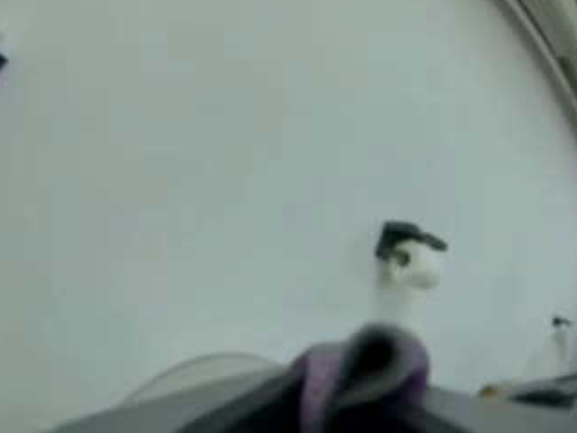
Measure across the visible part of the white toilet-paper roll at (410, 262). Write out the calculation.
Physical size ≈ 12.2 cm
Opposite edges: (391, 258), (440, 269)
Apparent size = √((440 - 391)² + (269 - 258)²) = 50 px
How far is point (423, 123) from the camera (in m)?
0.73
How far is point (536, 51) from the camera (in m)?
1.11
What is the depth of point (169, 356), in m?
0.47
